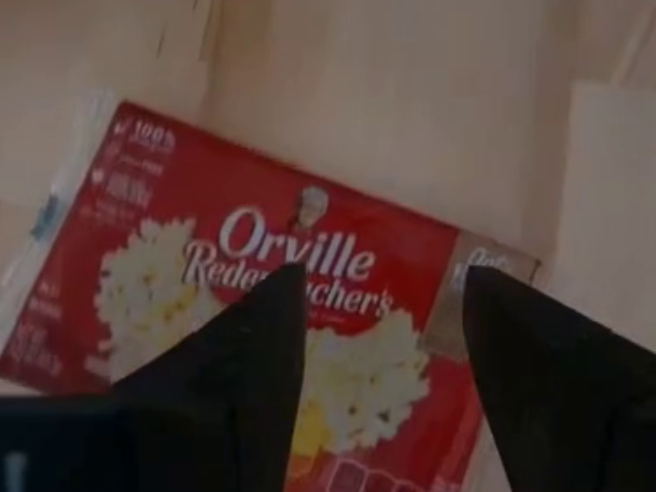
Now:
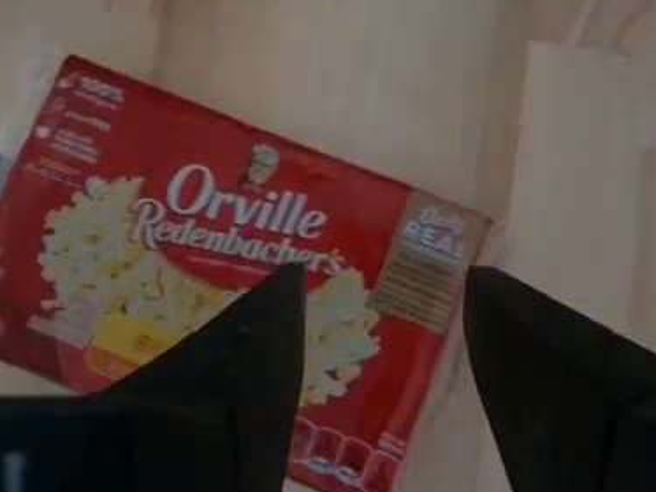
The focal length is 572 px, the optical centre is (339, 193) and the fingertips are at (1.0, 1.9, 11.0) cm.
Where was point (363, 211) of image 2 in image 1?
[411, 253]
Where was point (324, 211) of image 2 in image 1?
[373, 253]
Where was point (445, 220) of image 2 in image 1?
[494, 261]
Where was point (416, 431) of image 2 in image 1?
[469, 474]
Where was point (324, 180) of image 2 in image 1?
[373, 222]
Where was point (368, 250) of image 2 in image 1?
[417, 291]
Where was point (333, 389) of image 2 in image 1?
[383, 431]
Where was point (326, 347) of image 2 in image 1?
[377, 388]
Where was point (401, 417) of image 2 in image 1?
[454, 460]
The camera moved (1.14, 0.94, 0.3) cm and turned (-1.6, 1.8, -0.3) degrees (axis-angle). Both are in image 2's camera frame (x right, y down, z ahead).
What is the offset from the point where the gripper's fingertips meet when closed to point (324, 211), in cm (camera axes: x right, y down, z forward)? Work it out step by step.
Same point in image 1: (373, 253)
Lens distortion: small
With the camera's turn undone = (373, 253) rotated by (1.6, -1.8, 0.3) degrees = (355, 237)
Shift in x = 355 - 324 = 31 px
Pixels from centre = 355 - 339 = 16 px
Depth = (focal length · move right - pixels from centre · move ahead) / shift = (572 · 1.14 - 16 · 0.3) / 31 = (652.08 - 4.8) / 31 = 647.28 / 31 = 20.9 cm
Right of the camera = (x - centre x) · depth / focal length = (324 - 339) · 20.9 / 572 = -0.5 cm
Down from the camera = (y - centre y) · depth / focal length = (211 - 193) · 20.9 / 572 = 0.7 cm
Offset = (right, down, depth) - fingertips = (-0.5, 0.7, 20.9) - (1.0, 1.9, 11.0) = (-1.5, -1.2, 9.9) cm
Between the fingers? no
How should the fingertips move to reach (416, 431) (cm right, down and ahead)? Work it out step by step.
Same point in image 1: (469, 474)
Lens distortion: small
With the camera's turn undone = (469, 474) rotated by (1.6, -1.8, 0.3) degrees = (447, 453)
Shift in x = 447 - 416 = 31 px
Pixels from centre = 447 - 339 = 108 px
Depth = (focal length · move right - pixels from centre · move ahead) / shift = (572 · 1.14 - 108 · 0.3) / 31 = (652.08 - 32.4) / 31 = 619.68 / 31 = 20.0 cm
Right of the camera = (x - centre x) · depth / focal length = (416 - 339) · 20.0 / 572 = 2.7 cm
Down from the camera = (y - centre y) · depth / focal length = (431 - 193) · 20.0 / 572 = 8.3 cm
Offset = (right, down, depth) - fingertips = (2.7, 8.3, 20.0) - (1.0, 1.9, 11.0) = (1.7, 6.4, 9.0) cm
Between the fingers? no
